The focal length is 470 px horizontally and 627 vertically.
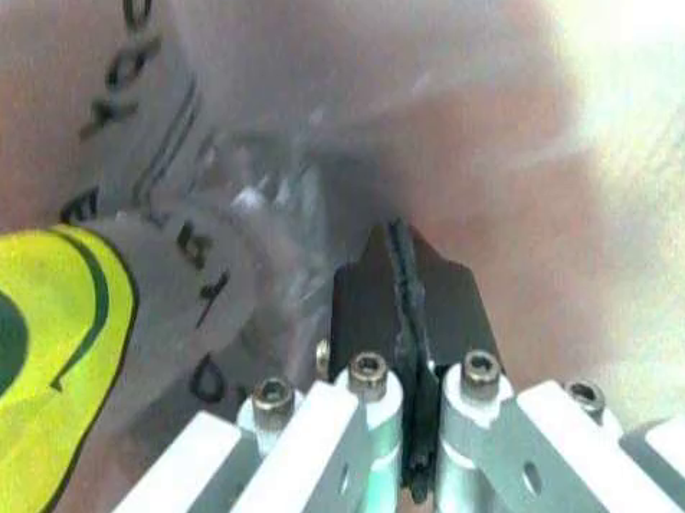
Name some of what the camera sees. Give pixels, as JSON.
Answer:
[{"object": "garbage bag", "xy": [112, 293]}]

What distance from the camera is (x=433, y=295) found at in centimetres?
11.2

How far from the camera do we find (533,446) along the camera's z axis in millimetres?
73

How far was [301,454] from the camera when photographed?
0.229ft

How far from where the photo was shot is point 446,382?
0.091m

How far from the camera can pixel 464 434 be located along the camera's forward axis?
0.290 ft

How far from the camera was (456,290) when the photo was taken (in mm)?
114

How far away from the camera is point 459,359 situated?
98 millimetres

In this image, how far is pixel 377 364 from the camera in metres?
0.092
